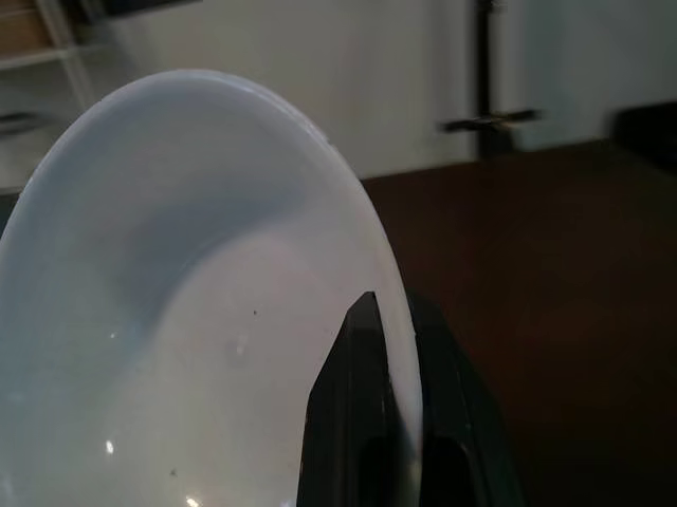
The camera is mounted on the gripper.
### how much further back is the surface at x=219, y=431 compared to the surface at x=253, y=116
approx. 3.8 centimetres

### how much further back is the surface at x=148, y=416 compared to the surface at x=189, y=81
approx. 4.3 centimetres

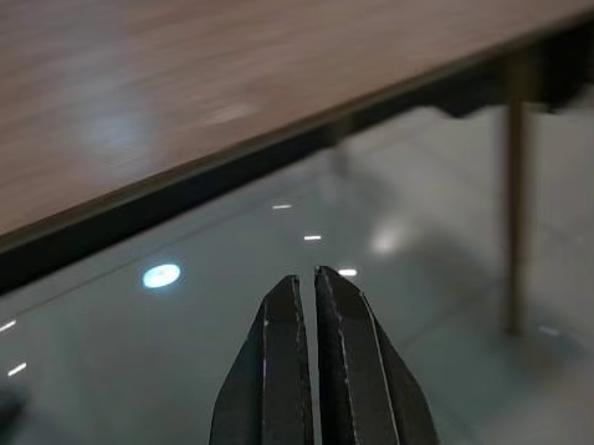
### how much further back is the surface at x=241, y=54 compared to the surface at x=266, y=373
approx. 33.7 centimetres

### how much further back is the surface at x=500, y=358 compared to the surface at x=92, y=184
approx. 62.1 centimetres

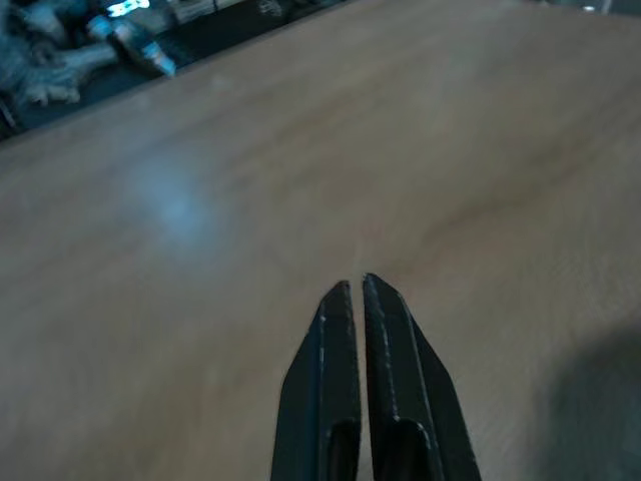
### how much further back is the surface at x=258, y=102 compared to the surface at x=515, y=193
approx. 12.7 centimetres

### how much further back is the surface at x=488, y=269 compared to the surface at x=332, y=304
approx. 11.3 centimetres

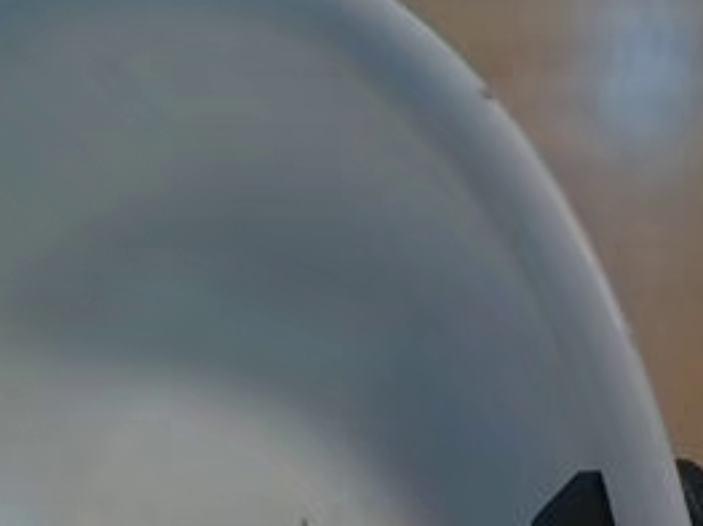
### how much further back is the surface at x=62, y=508 compared to the surface at x=554, y=516
approx. 6.5 centimetres

